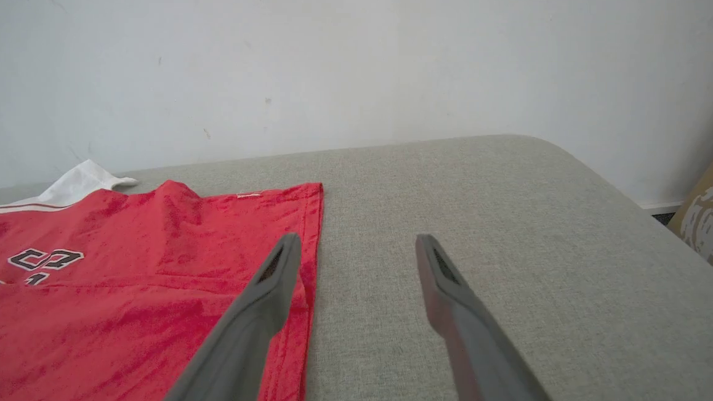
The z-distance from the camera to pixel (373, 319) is twenty centimetres.
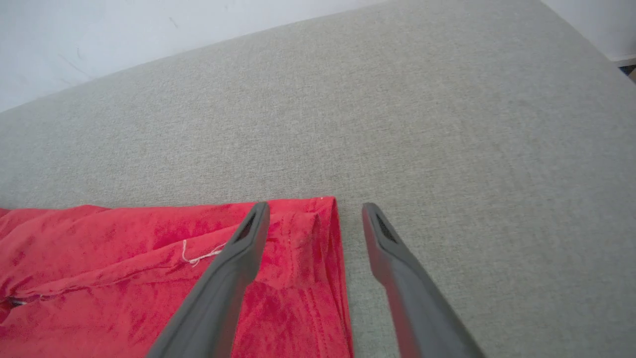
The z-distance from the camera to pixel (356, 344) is fifteen centimetres.
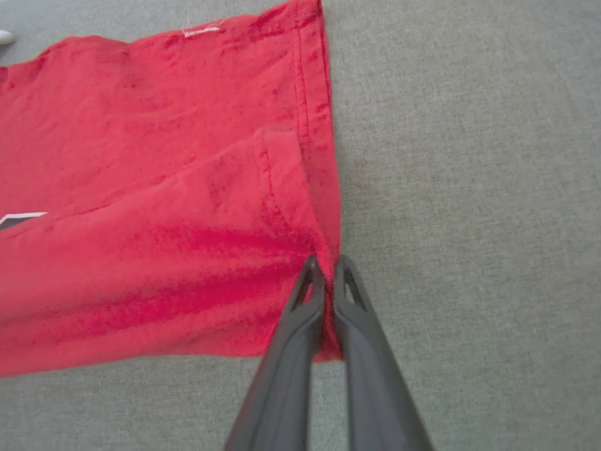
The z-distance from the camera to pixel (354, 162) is sixteen centimetres.
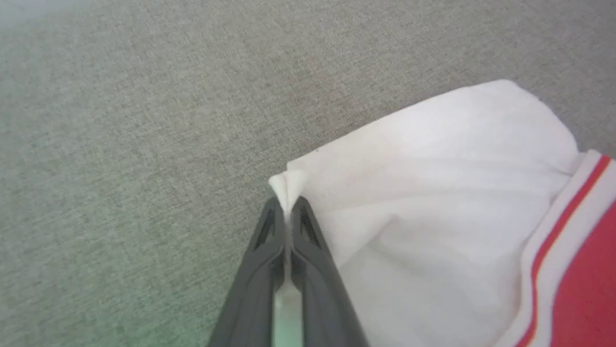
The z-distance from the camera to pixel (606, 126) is fourteen centimetres.
